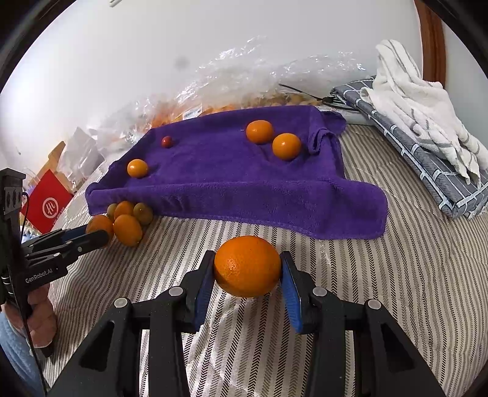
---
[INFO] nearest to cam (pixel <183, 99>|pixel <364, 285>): pixel <364, 285>
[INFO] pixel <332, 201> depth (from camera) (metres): 0.131
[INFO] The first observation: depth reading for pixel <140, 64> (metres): 0.357
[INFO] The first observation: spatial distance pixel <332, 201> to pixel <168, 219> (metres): 0.166
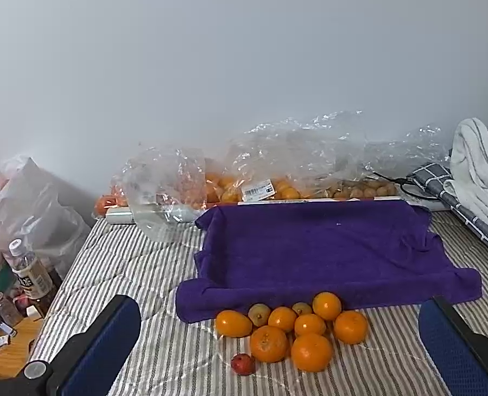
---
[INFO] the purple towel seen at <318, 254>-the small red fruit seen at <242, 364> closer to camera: small red fruit
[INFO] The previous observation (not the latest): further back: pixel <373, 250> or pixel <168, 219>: pixel <168, 219>
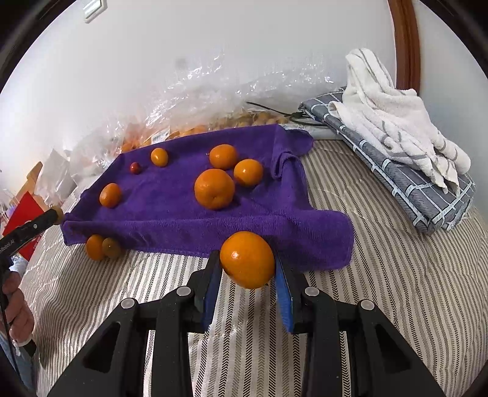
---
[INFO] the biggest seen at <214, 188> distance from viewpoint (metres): 0.179
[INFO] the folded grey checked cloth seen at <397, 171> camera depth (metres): 0.157
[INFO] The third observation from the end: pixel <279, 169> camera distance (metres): 0.203
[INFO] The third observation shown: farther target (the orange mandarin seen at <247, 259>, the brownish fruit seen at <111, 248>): brownish fruit
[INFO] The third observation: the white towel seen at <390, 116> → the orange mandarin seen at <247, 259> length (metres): 0.244
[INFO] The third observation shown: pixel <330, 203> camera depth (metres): 0.187
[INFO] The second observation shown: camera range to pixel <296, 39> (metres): 0.578
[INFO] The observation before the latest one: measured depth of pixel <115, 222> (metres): 0.597
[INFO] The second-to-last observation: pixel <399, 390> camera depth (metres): 0.273
